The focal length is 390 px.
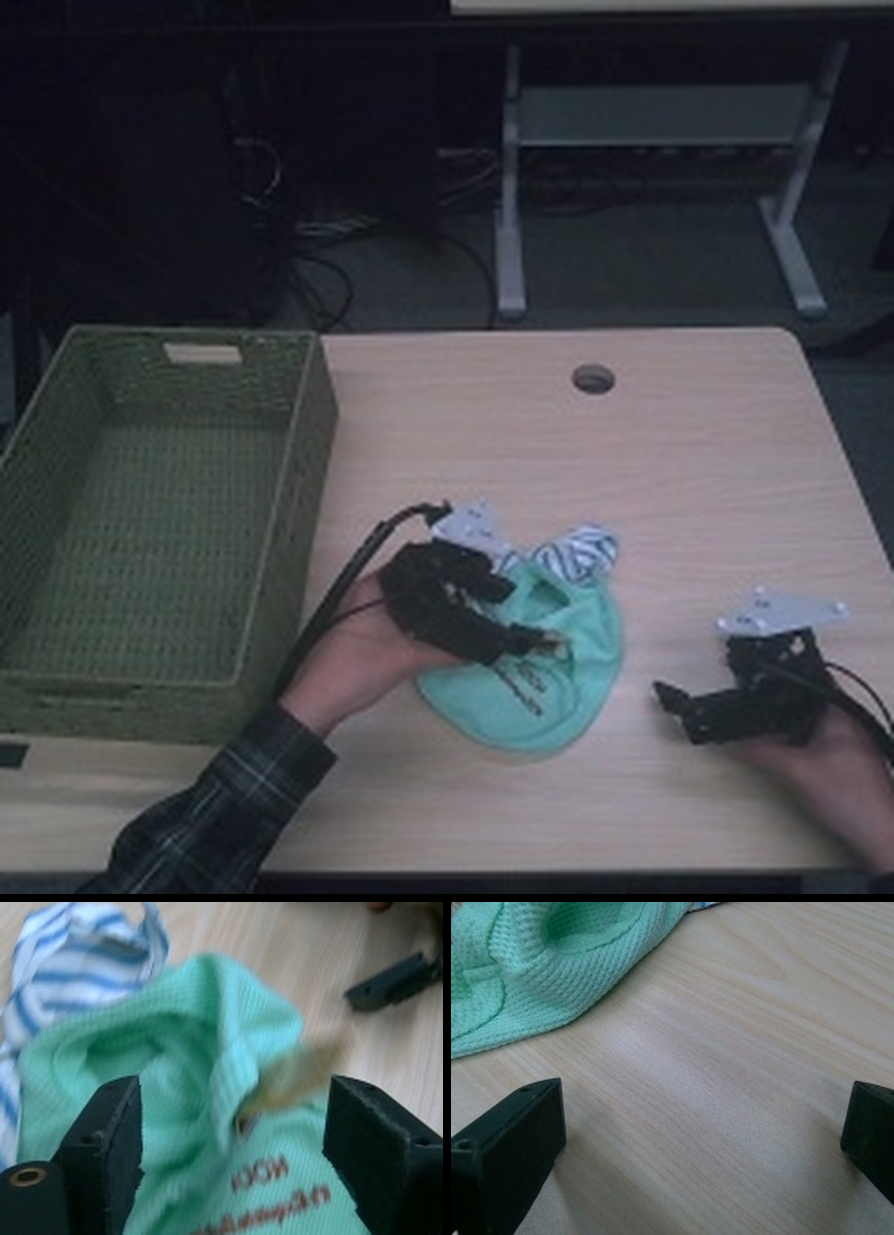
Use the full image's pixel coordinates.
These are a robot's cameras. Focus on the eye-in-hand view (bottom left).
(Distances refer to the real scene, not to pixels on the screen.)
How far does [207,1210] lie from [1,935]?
0.17 meters

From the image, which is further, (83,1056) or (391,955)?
(391,955)

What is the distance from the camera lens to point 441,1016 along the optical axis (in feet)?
0.77

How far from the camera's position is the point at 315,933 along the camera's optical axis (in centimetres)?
24.7

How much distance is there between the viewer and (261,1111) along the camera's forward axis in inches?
6.93

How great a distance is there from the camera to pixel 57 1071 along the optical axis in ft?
0.54

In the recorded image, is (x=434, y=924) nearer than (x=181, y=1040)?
No

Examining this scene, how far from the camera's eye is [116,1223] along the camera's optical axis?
75 mm

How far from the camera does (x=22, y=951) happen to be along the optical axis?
0.651 feet

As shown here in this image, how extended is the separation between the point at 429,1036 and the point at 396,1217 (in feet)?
0.58

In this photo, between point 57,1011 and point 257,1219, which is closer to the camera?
point 257,1219

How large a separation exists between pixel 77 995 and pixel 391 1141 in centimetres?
16.4

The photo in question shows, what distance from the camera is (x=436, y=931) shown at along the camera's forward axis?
27.0cm

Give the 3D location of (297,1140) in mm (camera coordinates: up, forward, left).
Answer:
(-32, 178, -34)

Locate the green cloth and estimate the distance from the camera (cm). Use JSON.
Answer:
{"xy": [207, 1072], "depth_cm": 17.4}

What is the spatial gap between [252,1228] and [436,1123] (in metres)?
0.11

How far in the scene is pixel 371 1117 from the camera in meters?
0.08

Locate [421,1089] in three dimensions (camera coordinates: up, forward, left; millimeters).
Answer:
(-11, 206, -103)
